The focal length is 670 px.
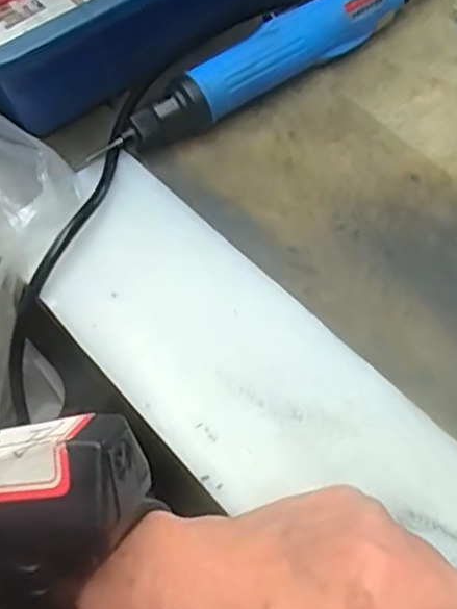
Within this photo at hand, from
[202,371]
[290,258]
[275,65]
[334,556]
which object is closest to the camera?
[334,556]

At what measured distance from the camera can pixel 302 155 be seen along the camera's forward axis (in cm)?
40.0

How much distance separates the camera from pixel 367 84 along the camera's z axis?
424 mm

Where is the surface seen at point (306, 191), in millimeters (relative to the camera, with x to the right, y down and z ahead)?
(46, -66, 388)

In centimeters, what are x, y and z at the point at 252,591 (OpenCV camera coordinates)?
(0.7, 8.3, 20.2)

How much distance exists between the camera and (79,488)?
7.37 inches

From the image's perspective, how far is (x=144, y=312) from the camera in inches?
13.58

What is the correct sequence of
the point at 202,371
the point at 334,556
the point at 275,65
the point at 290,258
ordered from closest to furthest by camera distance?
1. the point at 334,556
2. the point at 202,371
3. the point at 290,258
4. the point at 275,65

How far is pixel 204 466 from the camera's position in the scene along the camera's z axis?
1.015 feet

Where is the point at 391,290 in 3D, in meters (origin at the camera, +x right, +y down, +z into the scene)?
(0.086, -0.007, 0.351)

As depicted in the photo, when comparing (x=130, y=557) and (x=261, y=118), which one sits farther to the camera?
(x=261, y=118)

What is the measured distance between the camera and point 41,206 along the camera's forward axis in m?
0.35

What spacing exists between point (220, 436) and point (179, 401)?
2.6 centimetres

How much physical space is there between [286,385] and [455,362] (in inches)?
3.40

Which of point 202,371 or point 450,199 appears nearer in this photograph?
point 202,371

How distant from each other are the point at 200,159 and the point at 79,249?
3.63 inches

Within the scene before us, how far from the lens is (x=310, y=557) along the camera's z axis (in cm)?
20.3

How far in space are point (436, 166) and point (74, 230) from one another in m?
0.21

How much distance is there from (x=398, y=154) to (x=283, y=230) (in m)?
0.09

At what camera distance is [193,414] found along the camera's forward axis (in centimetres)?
31.9

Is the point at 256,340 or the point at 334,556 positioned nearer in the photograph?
the point at 334,556

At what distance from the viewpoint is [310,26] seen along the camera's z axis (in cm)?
40.9

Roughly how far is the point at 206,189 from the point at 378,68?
0.493 feet
